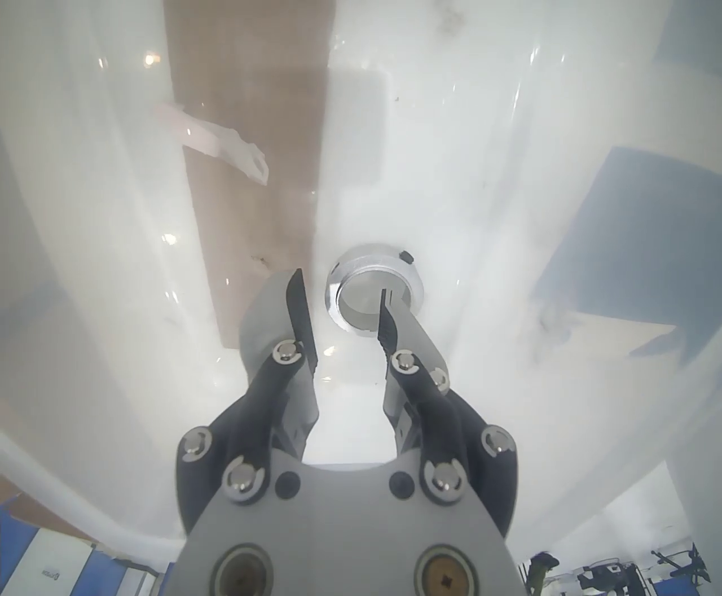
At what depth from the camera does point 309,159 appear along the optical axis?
121mm

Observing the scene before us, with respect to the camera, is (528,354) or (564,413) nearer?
(528,354)

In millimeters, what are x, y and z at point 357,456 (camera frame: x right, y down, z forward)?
(11, 161, 253)

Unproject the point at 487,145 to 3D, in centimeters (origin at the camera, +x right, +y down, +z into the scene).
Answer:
(6.2, -6.6, 11.2)

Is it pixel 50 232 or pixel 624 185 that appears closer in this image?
pixel 624 185

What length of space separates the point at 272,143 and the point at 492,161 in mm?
102

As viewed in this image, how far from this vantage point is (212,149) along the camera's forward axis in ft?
0.403

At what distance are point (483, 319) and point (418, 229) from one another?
0.072 meters

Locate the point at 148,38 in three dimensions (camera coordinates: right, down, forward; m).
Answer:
(-0.081, -0.105, 0.102)

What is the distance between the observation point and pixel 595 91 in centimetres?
9.8

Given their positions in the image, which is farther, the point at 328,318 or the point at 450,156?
the point at 328,318

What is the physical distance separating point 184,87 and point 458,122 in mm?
120

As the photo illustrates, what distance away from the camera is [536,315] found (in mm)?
152

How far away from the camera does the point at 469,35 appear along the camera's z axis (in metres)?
0.093

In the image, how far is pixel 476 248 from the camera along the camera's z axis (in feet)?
0.446

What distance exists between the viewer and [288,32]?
0.320 ft

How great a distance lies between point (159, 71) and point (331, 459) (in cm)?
31.2

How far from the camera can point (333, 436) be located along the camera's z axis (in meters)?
0.239

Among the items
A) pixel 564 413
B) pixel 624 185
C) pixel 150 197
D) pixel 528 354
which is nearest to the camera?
pixel 624 185

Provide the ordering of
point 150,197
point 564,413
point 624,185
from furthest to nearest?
point 564,413 → point 150,197 → point 624,185

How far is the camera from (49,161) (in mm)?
131

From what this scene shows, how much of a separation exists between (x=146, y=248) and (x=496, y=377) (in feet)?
0.816

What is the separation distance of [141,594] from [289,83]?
5.334 feet
